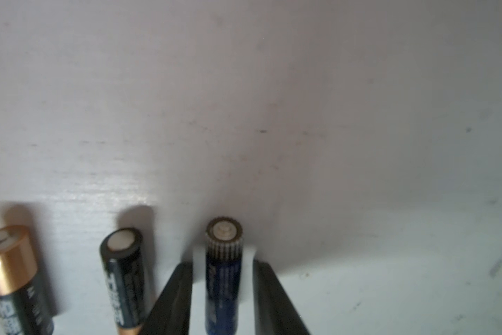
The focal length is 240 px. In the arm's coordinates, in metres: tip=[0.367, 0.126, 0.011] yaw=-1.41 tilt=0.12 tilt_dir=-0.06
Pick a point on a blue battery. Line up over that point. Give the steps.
Blue battery: at (221, 296)
Going straight down, the gripper lands at: (220, 275)
Gap right in the image ≈ 0.000 m
Gap up in the image ≈ 0.006 m, after correcting for the viewing angle (in raw pixels, the point is below the landing spot)
Image right, in the arm's axes = (cos(yaw), sin(yaw)) = (cos(-1.41), sin(-1.41)) = (0.160, -0.987)
Image up, in the arm's axes = (-sin(yaw), cos(yaw)) = (0.987, 0.160)
Move = gap right × image right + gap up × image up = 0.000 × (0.160, -0.987) + 0.006 × (0.987, 0.160) = (0.006, 0.001) m
New position = tip + move = (0.367, 0.126) + (0.006, 0.001) = (0.373, 0.127) m
Length of the move = √(0.006² + 0.001²) = 0.006 m
Lined up already (within 0.02 m)? 0.006 < 0.02, so yes
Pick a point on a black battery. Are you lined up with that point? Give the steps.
Black battery: at (125, 278)
Going straight down, the gripper lands at: (220, 275)
Gap right in the image ≈ -0.032 m
Gap up in the image ≈ 0.014 m
Image right, in the arm's axes = (cos(yaw), sin(yaw)) = (cos(-1.41), sin(-1.41)) = (0.160, -0.987)
Image up, in the arm's axes = (-sin(yaw), cos(yaw)) = (0.987, 0.160)
Move = gap right × image right + gap up × image up = -0.032 × (0.160, -0.987) + 0.014 × (0.987, 0.160) = (0.009, 0.034) m
New position = tip + move = (0.367, 0.126) + (0.009, 0.034) = (0.376, 0.160) m
Length of the move = √(0.009² + 0.034²) = 0.035 m
Lined up (within 0.02 m)? 0.035 ≥ 0.02, so no
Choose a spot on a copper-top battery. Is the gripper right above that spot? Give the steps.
Copper-top battery: at (11, 281)
Going straight down, the gripper lands at: (220, 275)
Gap right in the image ≈ -0.070 m
Gap up in the image ≈ 0.012 m, after correcting for the viewing angle (in raw pixels, the point is below the landing spot)
Image right, in the arm's axes = (cos(yaw), sin(yaw)) = (cos(-1.41), sin(-1.41)) = (0.160, -0.987)
Image up, in the arm's axes = (-sin(yaw), cos(yaw)) = (0.987, 0.160)
Move = gap right × image right + gap up × image up = -0.070 × (0.160, -0.987) + 0.012 × (0.987, 0.160) = (0.001, 0.071) m
New position = tip + move = (0.367, 0.126) + (0.001, 0.071) = (0.368, 0.197) m
Length of the move = √(0.001² + 0.071²) = 0.071 m
Lined up (within 0.02 m)? 0.071 ≥ 0.02, so no
